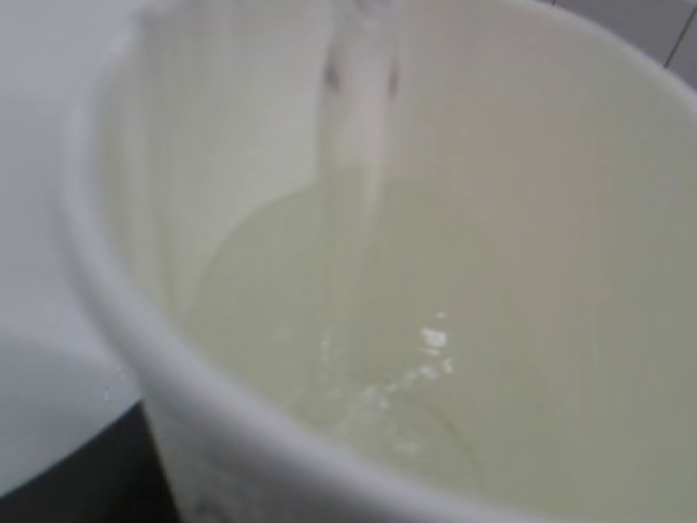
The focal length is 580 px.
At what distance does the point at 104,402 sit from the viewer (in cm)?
18.8

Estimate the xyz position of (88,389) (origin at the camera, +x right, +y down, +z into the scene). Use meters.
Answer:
(-0.085, 0.042, 0.190)

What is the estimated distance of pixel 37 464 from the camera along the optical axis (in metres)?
0.17

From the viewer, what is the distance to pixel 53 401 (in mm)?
186

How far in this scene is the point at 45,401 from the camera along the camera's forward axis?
0.19 metres

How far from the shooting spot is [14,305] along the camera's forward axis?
20.9 cm

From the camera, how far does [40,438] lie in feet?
0.58

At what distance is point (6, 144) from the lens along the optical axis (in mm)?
268

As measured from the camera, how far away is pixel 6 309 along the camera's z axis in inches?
8.15

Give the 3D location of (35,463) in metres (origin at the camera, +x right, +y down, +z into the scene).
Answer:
(-0.092, 0.059, 0.172)

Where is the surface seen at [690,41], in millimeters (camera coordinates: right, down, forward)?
(343, -221, 587)

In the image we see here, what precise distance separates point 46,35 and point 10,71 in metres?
0.04

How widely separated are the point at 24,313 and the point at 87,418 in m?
0.05

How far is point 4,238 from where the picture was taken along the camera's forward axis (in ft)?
0.75

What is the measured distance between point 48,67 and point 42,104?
0.125 feet
